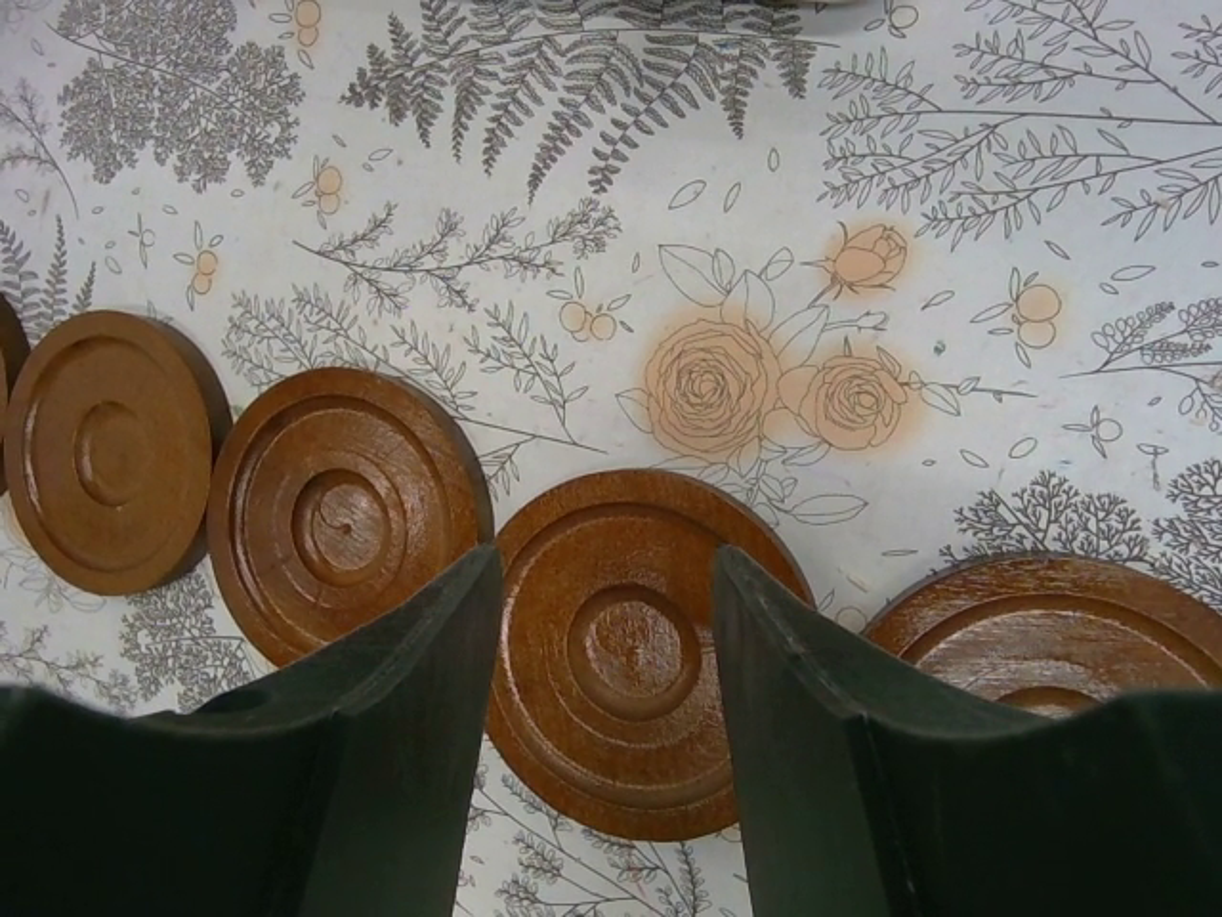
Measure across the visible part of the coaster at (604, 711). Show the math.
Real size ≈ 11.0 cm
Edge pixels: (571, 817), (683, 478)
Apparent size = √((683 - 571)² + (817 - 478)²) = 357 px
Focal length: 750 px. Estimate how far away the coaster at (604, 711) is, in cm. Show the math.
Depth = focal length × real size / apparent size = 750 × 11.0 / 357 = 23.1 cm
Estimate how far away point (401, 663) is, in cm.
8.7
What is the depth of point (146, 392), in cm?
27.9
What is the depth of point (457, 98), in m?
0.244
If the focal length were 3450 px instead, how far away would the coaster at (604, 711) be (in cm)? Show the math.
Depth = focal length × real size / apparent size = 3450 × 11.0 / 357 = 106.3 cm
